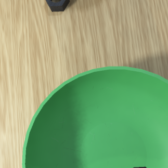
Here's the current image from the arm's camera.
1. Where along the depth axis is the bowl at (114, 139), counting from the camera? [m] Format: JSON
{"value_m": 0.239}
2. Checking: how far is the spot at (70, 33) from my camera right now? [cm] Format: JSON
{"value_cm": 26.9}
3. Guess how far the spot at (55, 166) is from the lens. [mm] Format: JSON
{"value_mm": 227}
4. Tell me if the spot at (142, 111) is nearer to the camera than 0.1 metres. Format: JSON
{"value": false}
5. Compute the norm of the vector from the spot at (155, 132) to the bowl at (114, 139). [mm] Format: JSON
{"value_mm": 44}
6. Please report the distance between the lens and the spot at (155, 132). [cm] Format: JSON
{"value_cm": 23.5}
